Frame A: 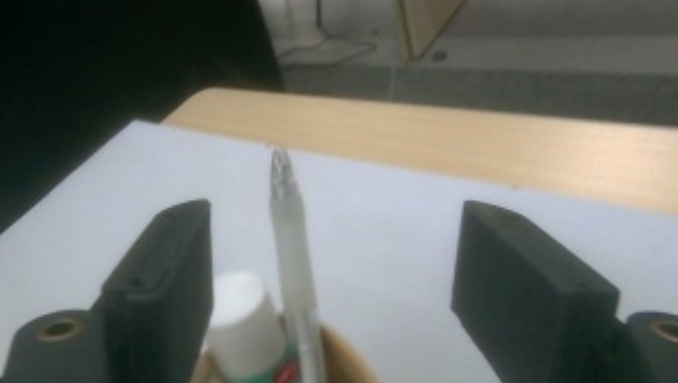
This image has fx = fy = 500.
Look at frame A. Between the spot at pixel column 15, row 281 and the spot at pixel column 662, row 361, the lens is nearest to the spot at pixel column 662, row 361.
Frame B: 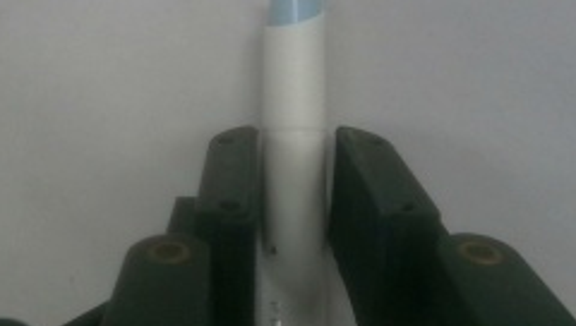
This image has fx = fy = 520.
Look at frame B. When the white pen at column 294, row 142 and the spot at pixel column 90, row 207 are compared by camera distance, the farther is the spot at pixel column 90, row 207.
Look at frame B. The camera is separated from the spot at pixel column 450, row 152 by 12 centimetres.
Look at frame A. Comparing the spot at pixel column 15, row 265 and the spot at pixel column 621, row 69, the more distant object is the spot at pixel column 621, row 69.
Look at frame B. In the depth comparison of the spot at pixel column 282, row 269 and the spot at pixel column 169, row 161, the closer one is the spot at pixel column 282, row 269.
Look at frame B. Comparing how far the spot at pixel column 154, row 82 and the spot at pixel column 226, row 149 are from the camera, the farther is the spot at pixel column 154, row 82.
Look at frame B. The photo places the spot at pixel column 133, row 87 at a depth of 11 centimetres.
